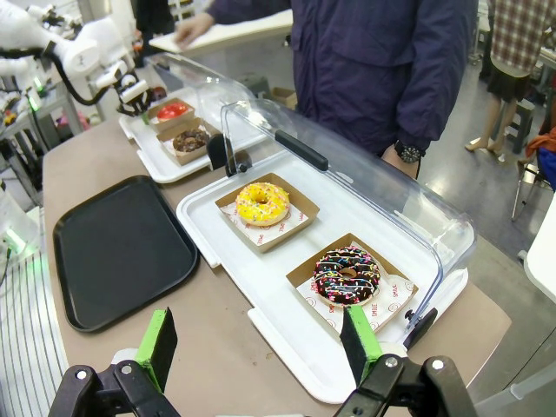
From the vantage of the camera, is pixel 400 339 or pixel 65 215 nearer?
pixel 400 339

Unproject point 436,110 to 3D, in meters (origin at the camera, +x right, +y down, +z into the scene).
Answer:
(0.297, -0.195, 0.518)

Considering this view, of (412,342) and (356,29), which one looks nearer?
(412,342)

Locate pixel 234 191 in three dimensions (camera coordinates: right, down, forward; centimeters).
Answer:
(-8.1, -4.2, 56.7)

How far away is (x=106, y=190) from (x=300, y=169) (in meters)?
0.433

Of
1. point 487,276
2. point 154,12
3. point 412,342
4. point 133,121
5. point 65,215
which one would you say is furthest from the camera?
point 154,12

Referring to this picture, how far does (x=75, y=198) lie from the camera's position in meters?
0.647

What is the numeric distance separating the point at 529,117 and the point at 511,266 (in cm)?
124.7

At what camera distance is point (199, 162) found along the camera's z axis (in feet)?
2.109

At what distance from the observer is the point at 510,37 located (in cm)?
123.9

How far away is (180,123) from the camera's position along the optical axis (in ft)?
2.552

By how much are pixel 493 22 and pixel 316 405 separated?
2.052 meters

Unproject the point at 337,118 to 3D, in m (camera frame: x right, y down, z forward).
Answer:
(0.131, -0.213, 0.670)

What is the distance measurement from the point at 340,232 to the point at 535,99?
141.68 inches

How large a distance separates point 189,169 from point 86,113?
224.9 centimetres

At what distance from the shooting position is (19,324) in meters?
0.541

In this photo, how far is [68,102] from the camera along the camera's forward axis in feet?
3.976

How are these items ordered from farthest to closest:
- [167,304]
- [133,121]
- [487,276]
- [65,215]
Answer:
[487,276] → [133,121] → [65,215] → [167,304]

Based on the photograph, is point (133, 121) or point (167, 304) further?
point (133, 121)

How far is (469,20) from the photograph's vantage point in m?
0.407

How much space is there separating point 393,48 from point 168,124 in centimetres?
57.1

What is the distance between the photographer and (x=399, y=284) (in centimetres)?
41.0

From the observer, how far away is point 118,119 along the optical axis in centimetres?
90.6
